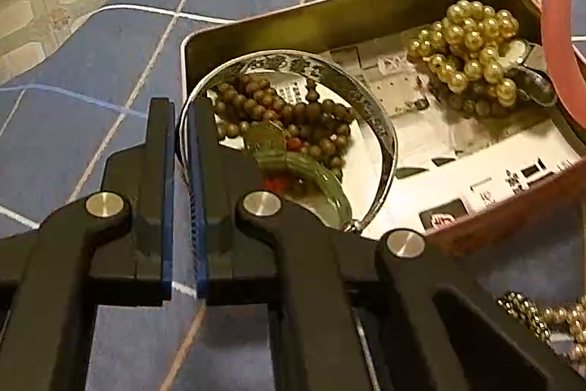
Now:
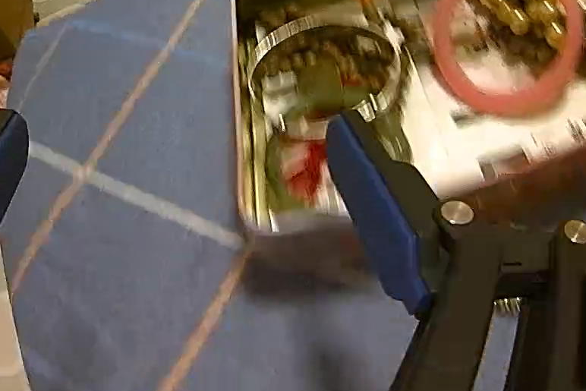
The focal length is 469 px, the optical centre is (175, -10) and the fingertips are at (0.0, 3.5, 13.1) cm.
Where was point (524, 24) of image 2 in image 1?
[462, 82]
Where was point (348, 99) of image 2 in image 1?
[291, 159]
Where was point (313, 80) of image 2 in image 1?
[259, 141]
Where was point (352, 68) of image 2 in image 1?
[297, 128]
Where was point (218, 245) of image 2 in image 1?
[180, 292]
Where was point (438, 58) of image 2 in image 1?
[381, 116]
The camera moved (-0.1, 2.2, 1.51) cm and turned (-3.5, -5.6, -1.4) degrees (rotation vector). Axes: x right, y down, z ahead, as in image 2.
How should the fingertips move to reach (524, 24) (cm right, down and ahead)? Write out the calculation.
Same point in image 1: (462, 82)
Lens distortion: too large to triangulate
Depth ≈ 18.0 cm
Right of the camera ≈ 16.9 cm
Down from the camera ≈ 1.7 cm
Offset = (right, down, depth) - fingertips = (16.9, 1.7, 18.0) - (0.0, 3.5, 13.1) = (16.9, -1.8, 4.9) cm
Between the fingers? no
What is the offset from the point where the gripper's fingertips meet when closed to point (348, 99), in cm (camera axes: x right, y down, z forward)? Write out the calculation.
Same point in image 1: (291, 159)
Lens distortion: too large to triangulate
Depth ≈ 19.1 cm
Right of the camera ≈ 7.5 cm
Down from the camera ≈ 4.8 cm
Offset = (right, down, depth) - fingertips = (7.5, 4.8, 19.1) - (0.0, 3.5, 13.1) = (7.5, 1.3, 6.0) cm
Between the fingers? no
